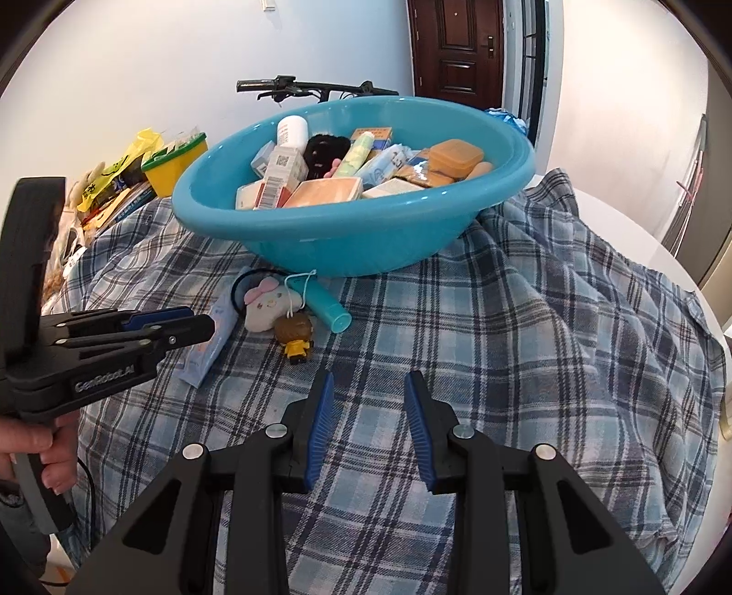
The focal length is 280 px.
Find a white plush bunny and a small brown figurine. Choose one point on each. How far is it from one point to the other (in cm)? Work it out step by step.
White plush bunny: at (268, 300), depth ~ 19.7 cm
Small brown figurine: at (293, 331), depth ~ 18.7 cm
Offset in the image plane ~ 3.0 cm
Depth offset = 19.7 - 18.7 = 1.0 cm
Distance = sqrt(offset in the image plane**2 + depth offset**2) = sqrt(3.0**2 + 1.0**2) = 3.2 cm
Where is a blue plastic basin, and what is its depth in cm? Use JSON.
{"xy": [331, 251], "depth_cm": 17.6}
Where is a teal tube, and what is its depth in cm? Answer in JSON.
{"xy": [319, 300], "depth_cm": 20.2}
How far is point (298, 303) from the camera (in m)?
0.203
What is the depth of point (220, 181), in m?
0.261
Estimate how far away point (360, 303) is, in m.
0.217
